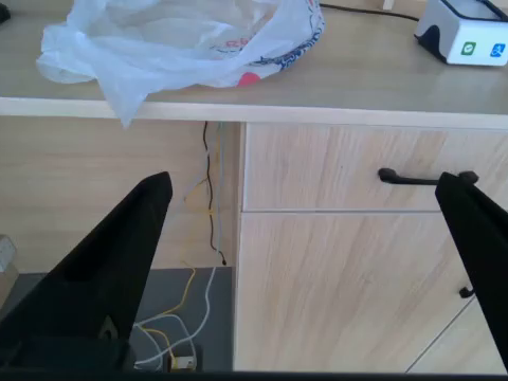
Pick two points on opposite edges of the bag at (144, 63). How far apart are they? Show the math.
True size: about 24.3 cm
Opposite edges: (37, 63), (291, 63)
Apparent size = 291 - 37 = 254 px
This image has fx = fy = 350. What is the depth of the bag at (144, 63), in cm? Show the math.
Depth = focal length * true size / apparent size = 350 * 24.3 / 254 = 33.5 cm
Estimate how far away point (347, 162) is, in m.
0.421
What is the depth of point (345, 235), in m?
0.514
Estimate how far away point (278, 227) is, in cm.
48.4
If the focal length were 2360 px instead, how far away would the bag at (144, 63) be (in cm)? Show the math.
Depth = focal length * true size / apparent size = 2360 * 24.3 / 254 = 225.8 cm
